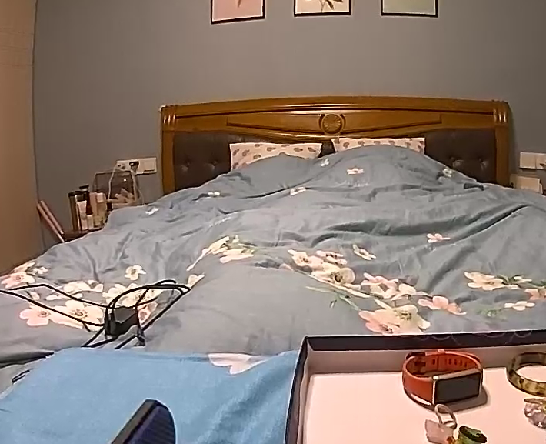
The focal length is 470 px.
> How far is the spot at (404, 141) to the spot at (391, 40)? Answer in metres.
0.6
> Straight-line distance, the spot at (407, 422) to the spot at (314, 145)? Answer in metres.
2.0
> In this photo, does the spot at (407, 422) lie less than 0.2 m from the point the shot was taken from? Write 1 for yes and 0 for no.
0
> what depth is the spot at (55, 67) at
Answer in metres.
2.6
